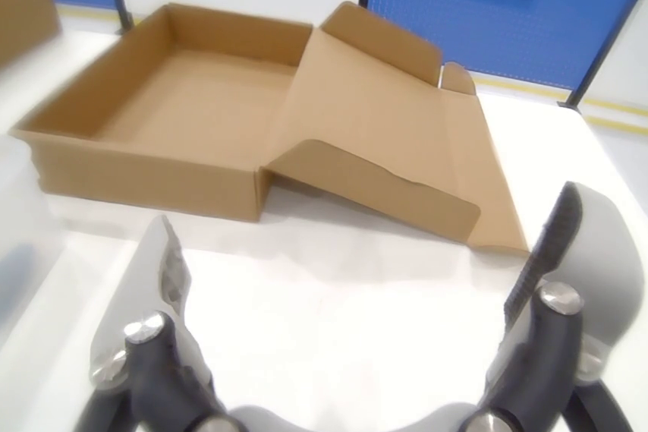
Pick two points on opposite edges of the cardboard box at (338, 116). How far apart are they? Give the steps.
Actual size ≈ 49.1 cm
Edge pixels: (69, 85), (489, 134)
Size in pixels = √((489 − 69)² + (134 − 85)²) = 423 px
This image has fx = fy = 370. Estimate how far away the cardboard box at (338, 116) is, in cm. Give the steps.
Depth = focal length × actual size ÷ size in pixels = 370 × 49.1 ÷ 423 = 42.9 cm
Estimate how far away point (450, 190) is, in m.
0.385
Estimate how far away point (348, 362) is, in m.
0.268
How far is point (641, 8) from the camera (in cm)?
207.2
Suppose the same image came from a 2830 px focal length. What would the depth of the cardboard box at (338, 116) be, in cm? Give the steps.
Depth = focal length × actual size ÷ size in pixels = 2830 × 49.1 ÷ 423 = 328.5 cm
